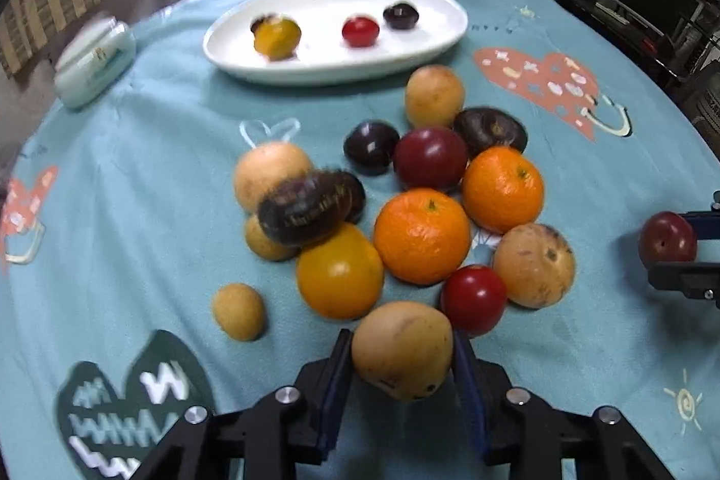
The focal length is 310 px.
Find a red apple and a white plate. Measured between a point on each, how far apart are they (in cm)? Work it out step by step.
Red apple: at (431, 157), depth ≈ 14.9 cm
White plate: at (320, 7), depth ≈ 27.2 cm
Difference in the image plane ≈ 26.6 cm
Depth difference = 27.2 − 14.9 = 12.3 cm
Distance = √(difference in the image plane² + depth difference²) = √(26.6² + 12.3²) = 29.3 cm
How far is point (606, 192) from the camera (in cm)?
19.5
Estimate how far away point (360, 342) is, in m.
0.103
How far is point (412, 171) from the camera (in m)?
0.153
